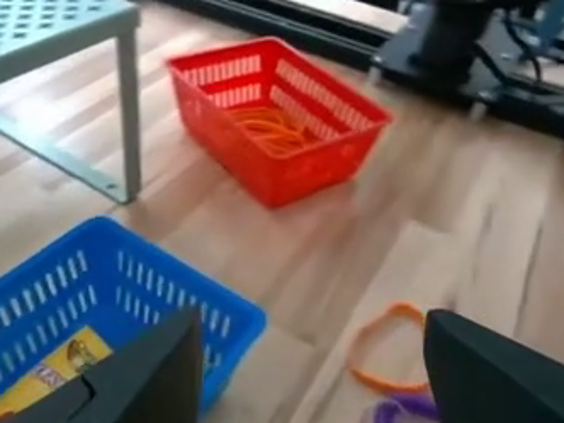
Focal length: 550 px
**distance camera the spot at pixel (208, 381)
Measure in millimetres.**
223 millimetres

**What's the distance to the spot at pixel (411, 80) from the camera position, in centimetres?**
56.0 centimetres

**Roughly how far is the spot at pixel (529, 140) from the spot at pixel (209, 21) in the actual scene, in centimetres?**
37.1 centimetres

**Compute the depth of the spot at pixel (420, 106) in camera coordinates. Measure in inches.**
21.7 inches

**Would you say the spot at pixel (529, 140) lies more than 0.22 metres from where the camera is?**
yes

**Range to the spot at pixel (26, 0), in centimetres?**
29.9 centimetres

